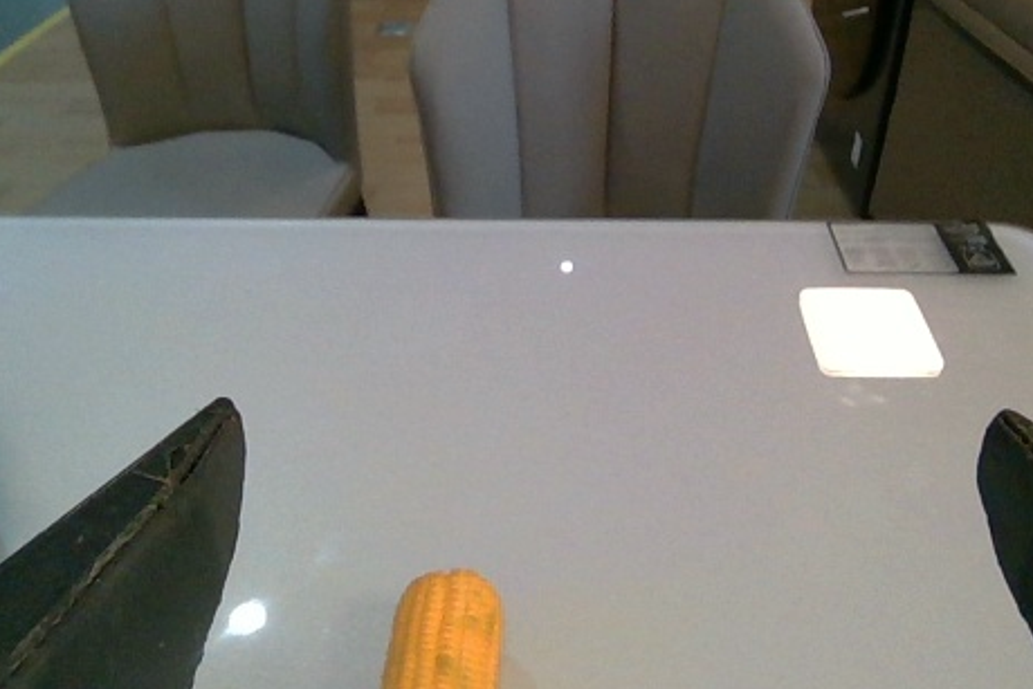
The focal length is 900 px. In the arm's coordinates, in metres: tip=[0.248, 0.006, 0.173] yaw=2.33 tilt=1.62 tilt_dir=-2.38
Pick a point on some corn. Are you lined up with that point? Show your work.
Corn: at (441, 669)
Where the gripper would land, going straight down: below the image
Offset right in the image ≈ -0.056 m
Offset up in the image ≈ 0.169 m
Image right, in the arm's axes = (cos(yaw), sin(yaw)) = (cos(2.33), sin(2.33)) = (-0.688, 0.725)
Image up, in the arm's axes = (-sin(yaw), cos(yaw)) = (-0.725, -0.688)
Move = offset right * image right + offset up * image up = -0.056 * (-0.688, 0.725) + 0.169 * (-0.725, -0.688) = (-0.084, -0.157) m
New position = tip + move = (0.248, 0.006) + (-0.084, -0.157) = (0.164, -0.151) m
Length of the move = sqrt((-0.084)^2 + (-0.157)^2) = 0.178 m
Lined up (within 0.02 m)? 0.178 >= 0.02, so no
